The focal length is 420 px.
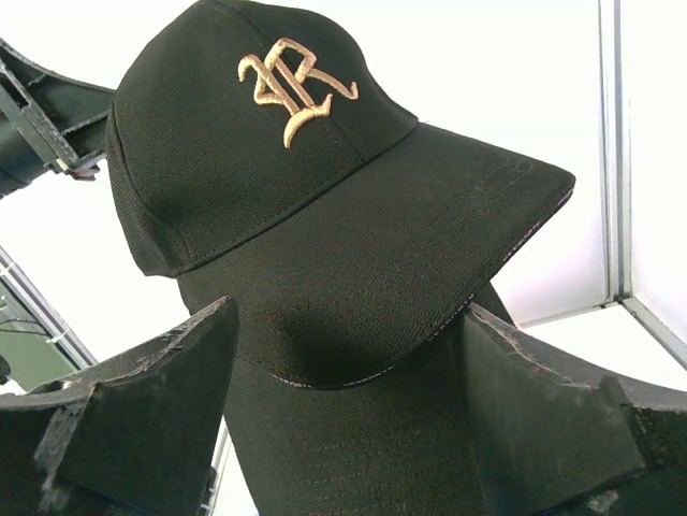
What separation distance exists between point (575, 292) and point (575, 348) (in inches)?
6.09

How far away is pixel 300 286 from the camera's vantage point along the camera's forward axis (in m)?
0.143

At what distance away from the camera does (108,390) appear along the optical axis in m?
0.068

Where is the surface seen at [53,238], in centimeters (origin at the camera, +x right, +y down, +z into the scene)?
(-51.0, -3.4, 72.0)

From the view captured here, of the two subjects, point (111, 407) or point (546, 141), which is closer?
point (111, 407)

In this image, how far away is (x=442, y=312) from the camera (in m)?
0.123

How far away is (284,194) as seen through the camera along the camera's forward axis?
6.43 inches

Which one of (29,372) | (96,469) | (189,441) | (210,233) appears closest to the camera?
(96,469)

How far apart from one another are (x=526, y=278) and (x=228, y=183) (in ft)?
2.325

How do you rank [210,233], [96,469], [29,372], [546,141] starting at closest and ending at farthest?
[96,469] < [210,233] < [546,141] < [29,372]

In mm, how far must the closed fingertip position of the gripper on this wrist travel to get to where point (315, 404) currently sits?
37

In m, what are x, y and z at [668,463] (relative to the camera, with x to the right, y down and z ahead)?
(0.041, 0.026, 0.053)

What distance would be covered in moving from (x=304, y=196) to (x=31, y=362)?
0.878 metres

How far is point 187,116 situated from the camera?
175 millimetres

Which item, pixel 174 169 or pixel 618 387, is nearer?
pixel 618 387

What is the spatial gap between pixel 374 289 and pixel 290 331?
3.1cm

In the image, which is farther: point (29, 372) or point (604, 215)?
point (29, 372)

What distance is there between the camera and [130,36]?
561mm

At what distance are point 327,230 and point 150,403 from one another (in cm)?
8.6

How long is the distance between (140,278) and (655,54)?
0.847m

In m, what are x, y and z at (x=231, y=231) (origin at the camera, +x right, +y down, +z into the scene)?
(-0.046, -0.010, 0.167)

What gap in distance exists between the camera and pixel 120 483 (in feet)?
0.234

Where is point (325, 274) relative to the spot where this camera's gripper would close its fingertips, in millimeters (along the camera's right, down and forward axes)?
(-5, -11, -9)

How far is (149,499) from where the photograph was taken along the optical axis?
3.23 inches

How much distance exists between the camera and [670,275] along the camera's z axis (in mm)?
609

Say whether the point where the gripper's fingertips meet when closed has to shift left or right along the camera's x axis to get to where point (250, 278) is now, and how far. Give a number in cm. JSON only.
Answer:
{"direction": "left", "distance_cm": 3.3}

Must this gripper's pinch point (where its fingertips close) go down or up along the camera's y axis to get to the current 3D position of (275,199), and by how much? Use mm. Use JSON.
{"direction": "up", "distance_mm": 40}
